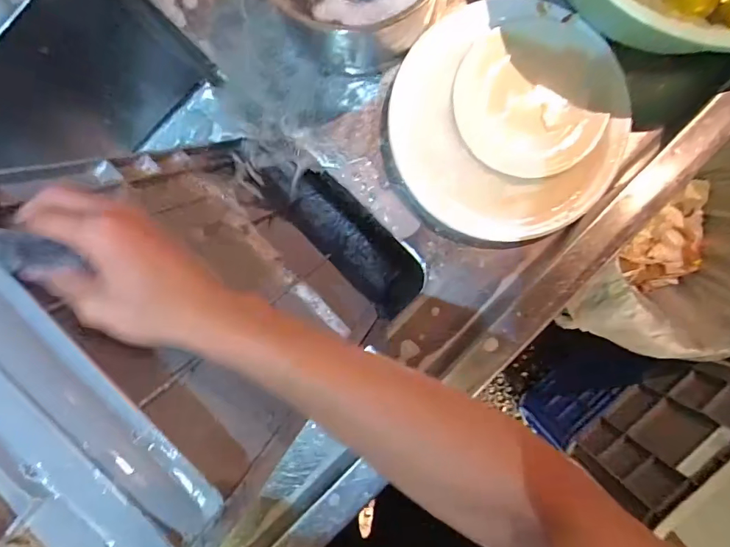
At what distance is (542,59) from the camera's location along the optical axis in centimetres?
45.8

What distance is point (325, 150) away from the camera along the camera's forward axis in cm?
48.3

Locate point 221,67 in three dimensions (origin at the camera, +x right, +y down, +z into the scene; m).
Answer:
(-0.151, -0.217, 0.483)

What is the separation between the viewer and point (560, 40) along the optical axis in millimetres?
448

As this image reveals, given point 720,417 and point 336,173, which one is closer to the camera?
point 336,173

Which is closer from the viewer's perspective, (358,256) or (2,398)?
(2,398)

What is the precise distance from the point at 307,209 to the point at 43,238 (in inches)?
15.24

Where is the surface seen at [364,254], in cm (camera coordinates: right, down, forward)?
(-0.1, -2.6, 64.6)

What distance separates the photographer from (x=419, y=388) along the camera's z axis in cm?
30.4

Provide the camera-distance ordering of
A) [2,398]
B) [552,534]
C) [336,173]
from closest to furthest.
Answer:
[552,534], [2,398], [336,173]

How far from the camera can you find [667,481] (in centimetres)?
73.7

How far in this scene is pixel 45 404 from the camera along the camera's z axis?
29.1cm

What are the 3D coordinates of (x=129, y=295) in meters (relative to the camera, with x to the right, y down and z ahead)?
(-0.147, 0.014, 0.288)

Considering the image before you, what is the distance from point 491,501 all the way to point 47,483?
265 mm

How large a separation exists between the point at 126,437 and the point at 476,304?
1.098ft

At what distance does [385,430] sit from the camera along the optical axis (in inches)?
12.08

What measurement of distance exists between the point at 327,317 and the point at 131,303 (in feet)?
0.850

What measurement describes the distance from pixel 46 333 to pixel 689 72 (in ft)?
1.952

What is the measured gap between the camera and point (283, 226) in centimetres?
58.3

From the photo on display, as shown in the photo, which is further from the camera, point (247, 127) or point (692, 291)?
point (692, 291)

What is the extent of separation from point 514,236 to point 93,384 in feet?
1.269

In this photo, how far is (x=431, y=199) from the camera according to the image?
474 mm

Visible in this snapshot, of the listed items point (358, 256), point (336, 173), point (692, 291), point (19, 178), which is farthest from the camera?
point (692, 291)
